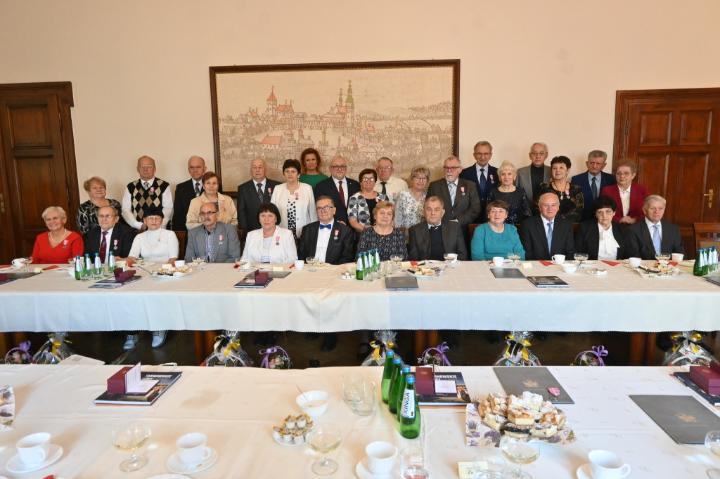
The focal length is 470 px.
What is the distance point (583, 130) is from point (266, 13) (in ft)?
13.6

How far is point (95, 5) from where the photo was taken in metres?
5.98

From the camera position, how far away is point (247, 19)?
19.2 feet

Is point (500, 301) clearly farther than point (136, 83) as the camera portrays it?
No

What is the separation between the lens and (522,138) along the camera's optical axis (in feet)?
19.1

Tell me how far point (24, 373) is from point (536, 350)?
3.42 metres

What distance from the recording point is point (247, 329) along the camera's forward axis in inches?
119

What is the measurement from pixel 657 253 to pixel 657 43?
9.87ft

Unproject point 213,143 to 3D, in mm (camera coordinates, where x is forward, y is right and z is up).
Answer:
(6082, -1888, 1236)

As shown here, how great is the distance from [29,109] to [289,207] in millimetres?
4052

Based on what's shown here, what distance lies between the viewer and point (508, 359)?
296cm

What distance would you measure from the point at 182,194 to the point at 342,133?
2065 millimetres

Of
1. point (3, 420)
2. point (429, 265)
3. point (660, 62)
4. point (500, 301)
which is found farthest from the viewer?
point (660, 62)

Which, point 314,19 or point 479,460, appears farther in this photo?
point 314,19

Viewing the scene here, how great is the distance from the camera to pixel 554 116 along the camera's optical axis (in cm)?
575

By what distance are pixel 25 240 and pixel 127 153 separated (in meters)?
1.93

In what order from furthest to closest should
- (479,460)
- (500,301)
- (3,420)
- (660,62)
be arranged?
(660,62) > (500,301) > (3,420) > (479,460)

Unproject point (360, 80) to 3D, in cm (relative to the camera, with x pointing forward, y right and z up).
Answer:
(585, 0, 197)

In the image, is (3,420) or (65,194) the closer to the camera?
(3,420)

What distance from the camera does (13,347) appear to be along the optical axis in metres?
3.42

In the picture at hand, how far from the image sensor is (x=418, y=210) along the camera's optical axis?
15.5ft

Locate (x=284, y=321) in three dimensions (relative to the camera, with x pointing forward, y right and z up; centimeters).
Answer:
(301, -48, -52)

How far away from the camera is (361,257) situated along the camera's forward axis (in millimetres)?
3309
